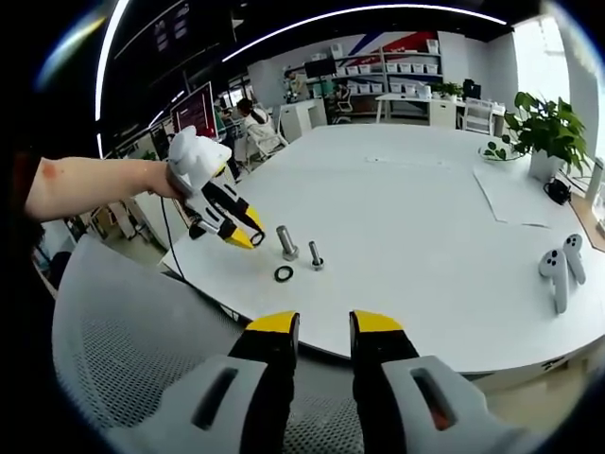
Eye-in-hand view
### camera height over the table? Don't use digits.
Eleven inches

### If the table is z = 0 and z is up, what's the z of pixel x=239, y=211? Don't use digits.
Five inches

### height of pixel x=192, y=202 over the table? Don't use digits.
Seven inches

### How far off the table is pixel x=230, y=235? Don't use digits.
Four inches

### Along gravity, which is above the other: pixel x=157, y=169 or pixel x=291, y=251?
Pixel x=157, y=169

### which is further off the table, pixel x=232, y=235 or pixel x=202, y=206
Pixel x=202, y=206

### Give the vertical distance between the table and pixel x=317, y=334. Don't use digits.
Zero inches

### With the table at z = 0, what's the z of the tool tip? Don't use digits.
Six inches

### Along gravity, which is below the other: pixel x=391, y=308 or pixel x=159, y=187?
Pixel x=391, y=308

